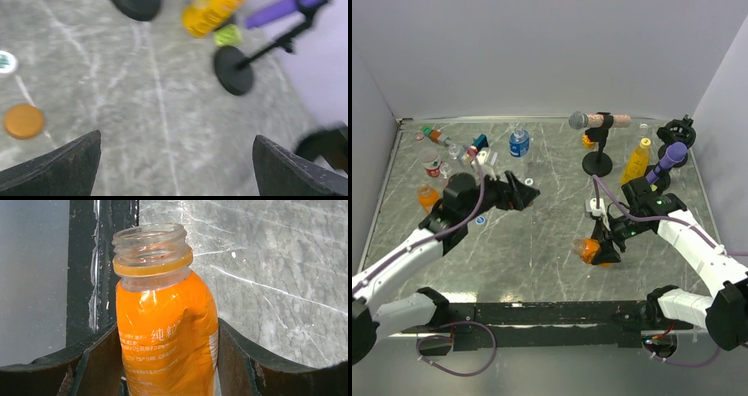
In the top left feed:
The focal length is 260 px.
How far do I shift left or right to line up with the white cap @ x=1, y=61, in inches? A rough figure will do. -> 8 to the left
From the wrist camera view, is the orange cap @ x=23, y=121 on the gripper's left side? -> yes
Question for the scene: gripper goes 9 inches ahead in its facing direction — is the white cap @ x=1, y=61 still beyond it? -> no
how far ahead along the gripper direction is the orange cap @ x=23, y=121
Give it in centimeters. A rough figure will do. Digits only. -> 9
